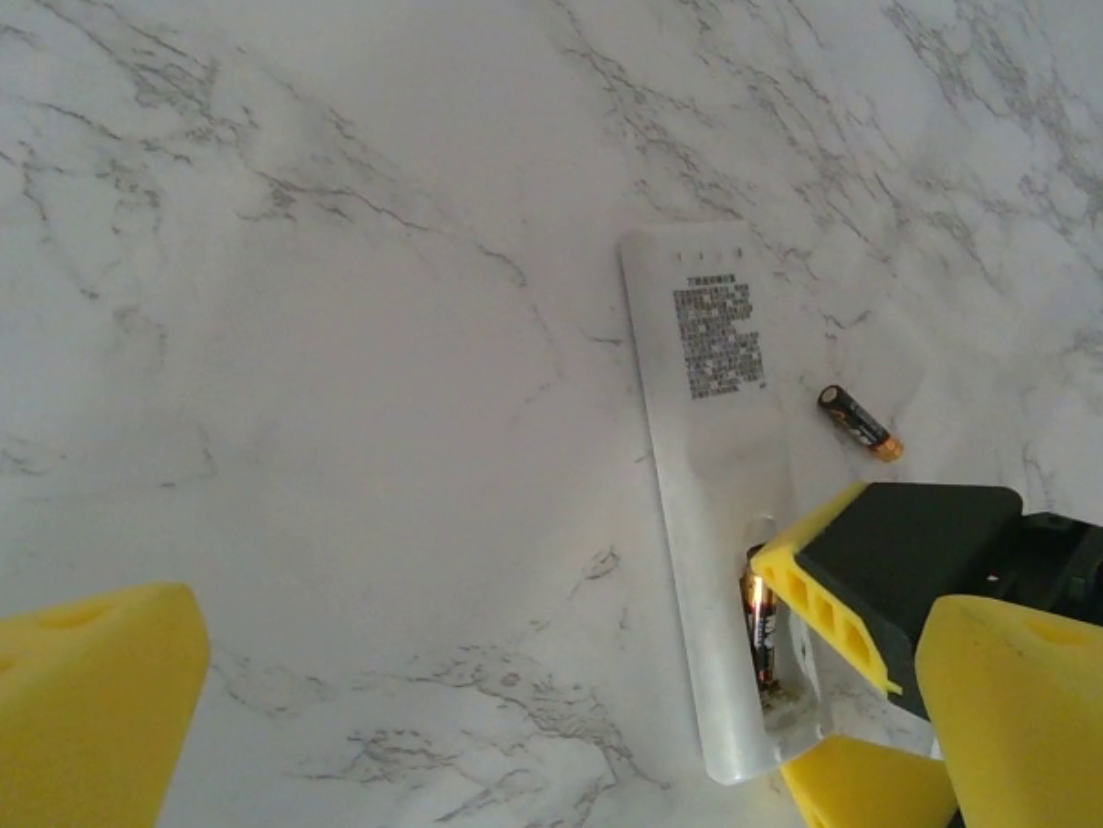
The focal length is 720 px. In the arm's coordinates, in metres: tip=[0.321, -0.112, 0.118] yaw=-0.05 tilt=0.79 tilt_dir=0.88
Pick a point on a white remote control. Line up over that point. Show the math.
White remote control: pixel (705, 401)
Spot straight below the gripper: (353, 547)
Gap right in the image ≈ 0.103 m
Gap up in the image ≈ 0.043 m
Image right, in the arm's axes = (cos(yaw), sin(yaw)) = (cos(-0.05), sin(-0.05)) = (0.999, -0.050)
Image up, in the arm's axes = (-sin(yaw), cos(yaw)) = (0.050, 0.999)
Move = gap right × image right + gap up × image up = 0.103 × (0.999, -0.050) + 0.043 × (0.050, 0.999) = (0.105, 0.038) m
New position = tip + move = (0.321, -0.112) + (0.105, 0.038) = (0.426, -0.074) m
Length of the move = √(0.105² + 0.038²) = 0.112 m
Already lined up (within 0.02 m)? 0.112 ≥ 0.02, so no
